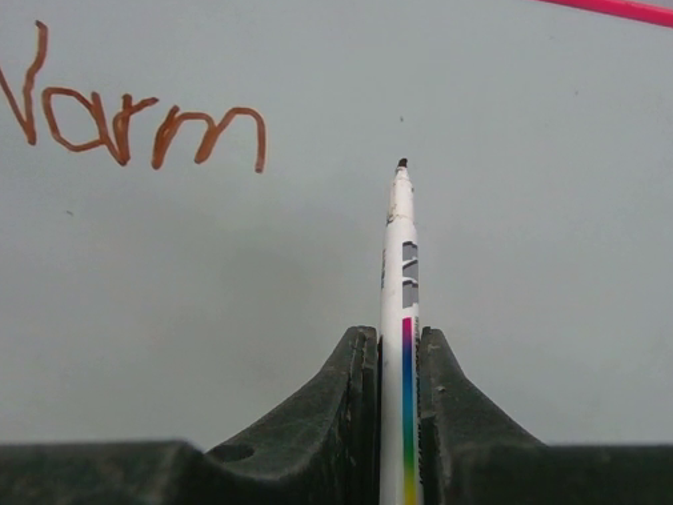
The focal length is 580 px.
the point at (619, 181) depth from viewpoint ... 8.9 inches
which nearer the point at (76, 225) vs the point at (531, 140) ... the point at (531, 140)
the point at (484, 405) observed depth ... 3.5 inches
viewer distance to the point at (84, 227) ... 10.7 inches
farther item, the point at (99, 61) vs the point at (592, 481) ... the point at (99, 61)
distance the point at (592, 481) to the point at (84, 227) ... 10.7 inches
